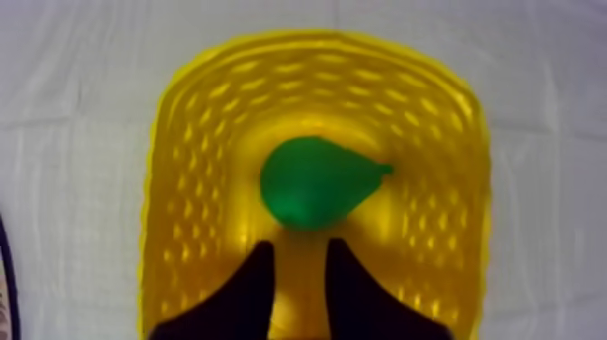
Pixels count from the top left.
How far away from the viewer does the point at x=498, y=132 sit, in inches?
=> 10.8 inches
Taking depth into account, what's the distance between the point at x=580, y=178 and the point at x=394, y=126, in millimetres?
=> 213 millimetres
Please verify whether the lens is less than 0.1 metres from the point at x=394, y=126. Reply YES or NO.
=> NO
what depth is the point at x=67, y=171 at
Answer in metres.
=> 0.252 metres
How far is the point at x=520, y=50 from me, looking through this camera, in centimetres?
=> 28.8 centimetres
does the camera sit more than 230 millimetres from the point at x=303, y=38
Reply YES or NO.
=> NO
